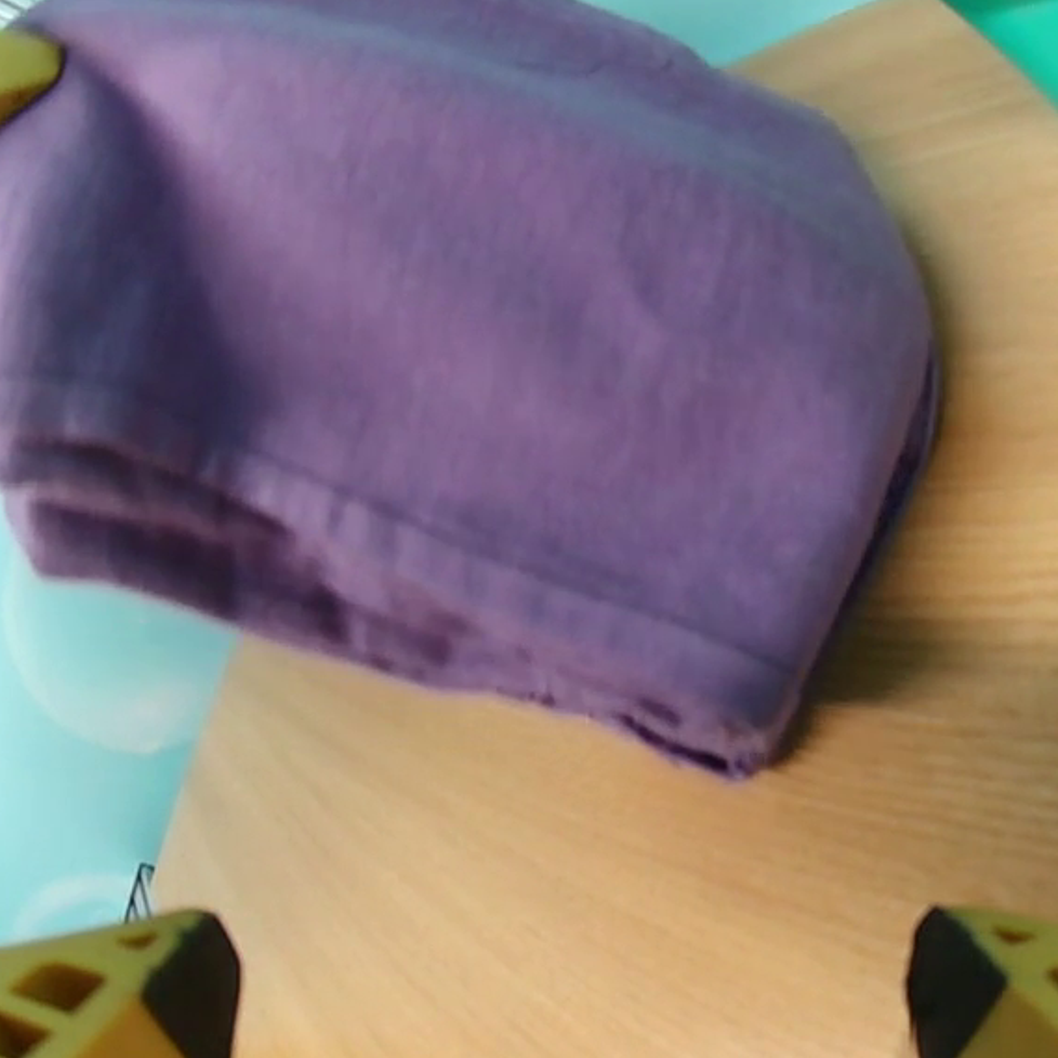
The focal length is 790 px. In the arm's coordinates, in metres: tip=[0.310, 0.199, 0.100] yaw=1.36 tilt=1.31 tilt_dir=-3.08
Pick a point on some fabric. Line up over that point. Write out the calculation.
Fabric: at (636, 421)
Where the gripper would land: (882, 1005)
Gap right in the picture ~ 0.009 m, after correcting for the viewing angle (in raw pixels, the point is left of the landing spot)
Gap up in the picture ~ 0.104 m
Picture right, in the arm's axes = (cos(yaw), sin(yaw)) = (cos(1.36), sin(1.36)) = (0.209, 0.978)
Picture up, in the arm's axes = (-sin(yaw), cos(yaw)) = (-0.978, 0.209)
Move = gap right * picture right + gap up * picture up = 0.009 * (0.209, 0.978) + 0.104 * (-0.978, 0.209) = (-0.100, 0.031) m
Goal = tip + move = (0.310, 0.199) + (-0.100, 0.031) = (0.210, 0.230) m
Length of the move = sqrt((-0.100)**2 + 0.031**2) = 0.105 m
Lined up before the move (within 0.02 m)? 0.105 >= 0.02, so no
